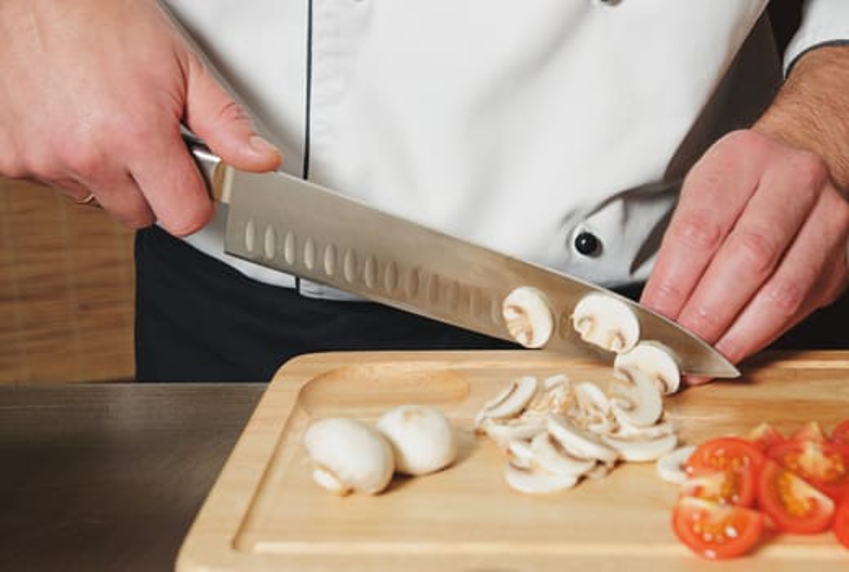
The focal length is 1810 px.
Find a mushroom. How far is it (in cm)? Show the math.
Pixel: (348, 456)
Endpoints: (306, 430), (391, 479)
Size in pixels = sqrt((391 - 306)^2 + (479 - 430)^2) = 98 px
Real size: about 3.7 cm
Distance = focal length * real size / size in pixels = 1810 * 3.7 / 98 = 68.3 cm
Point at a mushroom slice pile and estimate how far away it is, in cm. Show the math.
Pixel: (577, 429)
Endpoints: (480, 432), (663, 415)
Size in pixels = sqrt((663 - 480)^2 + (432 - 415)^2) = 184 px
Real size: about 7.3 cm
Distance = focal length * real size / size in pixels = 1810 * 7.3 / 184 = 71.8 cm
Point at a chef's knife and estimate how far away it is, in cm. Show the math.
Pixel: (412, 260)
Endpoints: (211, 192), (735, 368)
Size in pixels = sqrt((735 - 211)^2 + (368 - 192)^2) = 553 px
Real size: about 23.4 cm
Distance = focal length * real size / size in pixels = 1810 * 23.4 / 553 = 76.6 cm
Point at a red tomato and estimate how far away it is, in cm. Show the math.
Pixel: (717, 528)
Endpoints: (673, 518), (760, 536)
Size in pixels = sqrt((760 - 673)^2 + (536 - 518)^2) = 89 px
Real size: about 3.2 cm
Distance = focal length * real size / size in pixels = 1810 * 3.2 / 89 = 65.1 cm
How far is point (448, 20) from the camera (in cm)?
77.0
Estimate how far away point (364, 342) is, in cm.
83.6
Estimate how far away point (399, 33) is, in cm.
77.4
